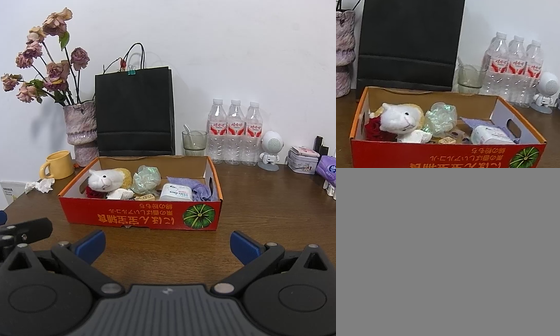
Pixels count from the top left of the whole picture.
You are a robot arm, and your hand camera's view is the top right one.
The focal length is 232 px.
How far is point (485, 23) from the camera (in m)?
0.661
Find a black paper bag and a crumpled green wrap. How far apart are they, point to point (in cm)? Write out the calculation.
Black paper bag: pixel (409, 34), depth ≈ 55.4 cm
Crumpled green wrap: pixel (442, 116), depth ≈ 46.7 cm
Difference across the image ≈ 21.8 cm
Depth difference = 55.4 - 46.7 = 8.7 cm
Total distance = √(difference across the image² + depth difference²) = √(21.8² + 8.7²) = 23.5 cm
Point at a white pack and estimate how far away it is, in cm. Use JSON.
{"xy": [492, 135], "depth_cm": 39.7}
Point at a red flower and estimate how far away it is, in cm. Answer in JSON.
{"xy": [375, 130], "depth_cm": 41.0}
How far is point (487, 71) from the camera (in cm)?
67.5
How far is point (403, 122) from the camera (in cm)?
37.9
